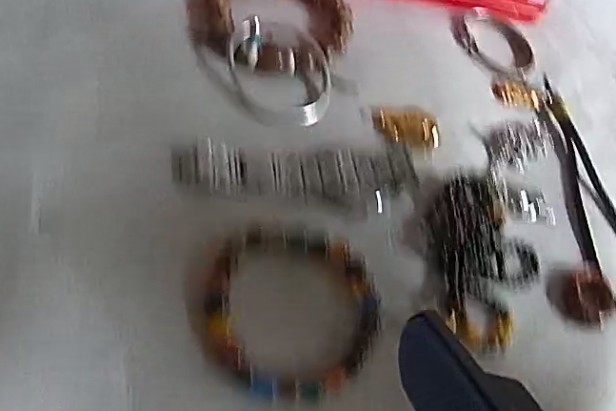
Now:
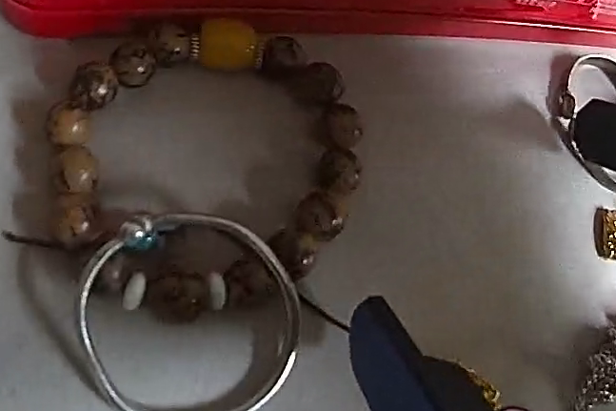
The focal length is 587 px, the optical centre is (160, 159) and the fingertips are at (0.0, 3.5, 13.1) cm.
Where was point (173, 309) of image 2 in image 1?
[270, 70]
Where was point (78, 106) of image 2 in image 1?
out of view
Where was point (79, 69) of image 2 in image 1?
out of view
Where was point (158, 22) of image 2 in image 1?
out of view
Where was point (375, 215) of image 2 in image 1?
[360, 52]
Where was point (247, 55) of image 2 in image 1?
out of view
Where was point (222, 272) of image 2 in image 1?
[294, 51]
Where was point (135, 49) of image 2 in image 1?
out of view
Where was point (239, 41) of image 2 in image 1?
out of view
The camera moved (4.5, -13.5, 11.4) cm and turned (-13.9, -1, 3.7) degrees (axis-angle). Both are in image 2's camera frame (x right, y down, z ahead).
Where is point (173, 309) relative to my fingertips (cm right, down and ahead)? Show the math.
Same point in image 1: (270, 70)
Lens distortion: small
Without the rotation = (270, 70) rotated by (13.9, 1, -3.7) degrees = (278, -93)
Shift in y = -93 - 309 = -402 px
Pixels from centre = -93 - 159 = -252 px
Depth = (focal length * move down - pixels from centre * move ahead) / shift = (587 * (-13.5) - (-252) * 11.4) / (-402) = (-7924.5 - (-2872.8)) / (-402) = -5051.7 / (-402) = 12.6 cm
Right of the camera = (x - centre x) * depth / focal length = (173 - 160) * 12.6 / 587 = 0.3 cm
Down from the camera = (y - centre y) * depth / focal length = (309 - 159) * 12.6 / 587 = 3.2 cm
Offset = (right, down, depth) - fingertips = (0.3, 3.2, 12.6) - (0.0, 3.5, 13.1) = (0.3, -0.3, -0.5) cm
Would the fingertips close on that exact spot? yes
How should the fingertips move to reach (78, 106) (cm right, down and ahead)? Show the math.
Same point in image 1: out of view, so can't triangulate
Estimated depth ~ 13.3 cm
Right of the camera = (x - centre x) * depth / focal length = (78 - 160) * 13.3 / 587 = -1.9 cm
Down from the camera = (y - centre y) * depth / focal length = (106 - 159) * 13.3 / 587 = -1.2 cm
Offset = (right, down, depth) - fingertips = (-1.9, -1.2, 13.3) - (0.0, 3.5, 13.1) = (-1.9, -4.7, 0.2) cm
Would the fingertips close on that exact spot? no
